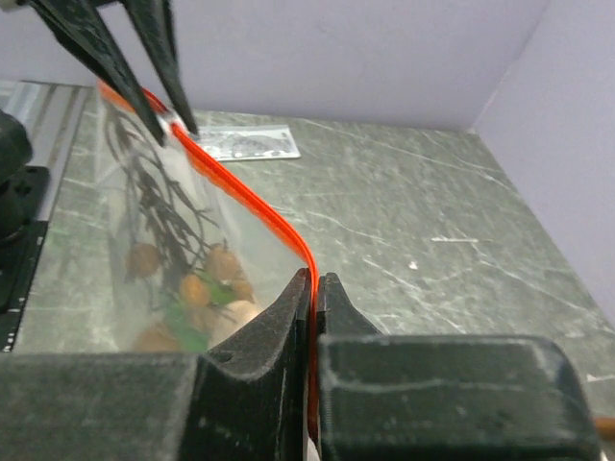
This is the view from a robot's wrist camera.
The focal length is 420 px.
distance from camera to pixel (396, 275) (inches): 20.9
camera depth of pixel (228, 64) (inches): 26.0
greater camera distance (pixel (343, 316), pixel (1, 252)): pixel (1, 252)
nearest pick (pixel (560, 441), pixel (212, 144)): pixel (560, 441)
spatial distance pixel (419, 213) to pixel (1, 252) (inches): 20.2
depth to pixel (419, 213) (inches): 24.4
pixel (396, 275) to pixel (560, 441) dist (inches): 20.2
d(pixel (228, 64), pixel (343, 316)) (inches): 25.2
